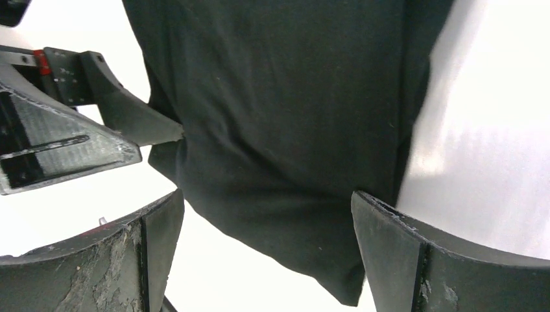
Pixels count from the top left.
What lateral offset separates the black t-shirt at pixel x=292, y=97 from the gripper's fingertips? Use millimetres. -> Right: 14 millimetres
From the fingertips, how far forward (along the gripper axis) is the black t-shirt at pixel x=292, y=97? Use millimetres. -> 51 millimetres
